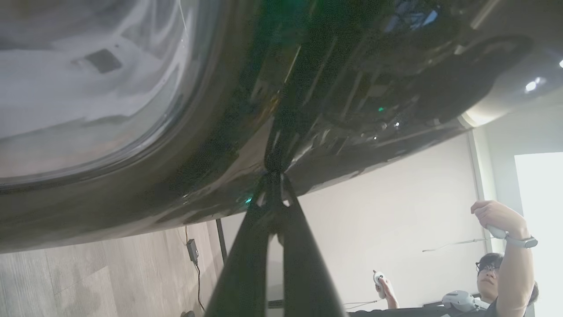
What's the distance to the point at (137,266) from the camera position? No need to be exact.
=> 37 inches.
Depth order question: does the point at (93,287) come after the point at (125,270) going away from the camera?
=> No.
What's the camera's distance to the point at (79,280)? No need to be exact.
=> 26 inches.
